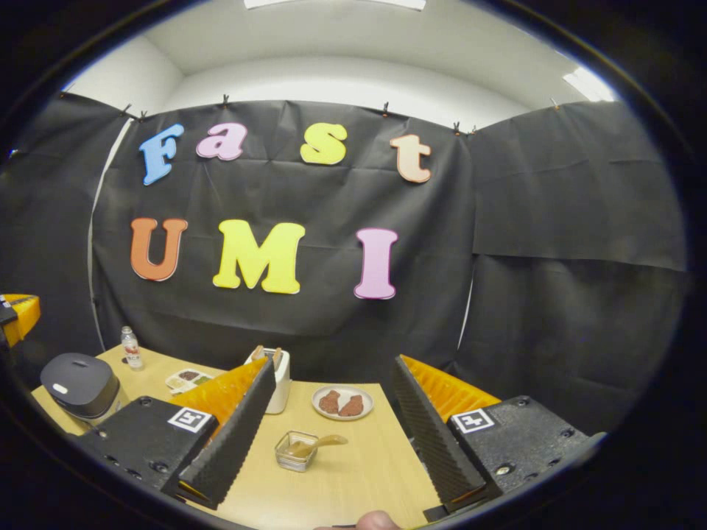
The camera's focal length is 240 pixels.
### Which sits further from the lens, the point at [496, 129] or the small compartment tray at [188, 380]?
The point at [496, 129]

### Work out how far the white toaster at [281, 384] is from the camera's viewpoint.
About 55.3 cm

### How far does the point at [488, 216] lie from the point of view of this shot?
About 92.6 cm

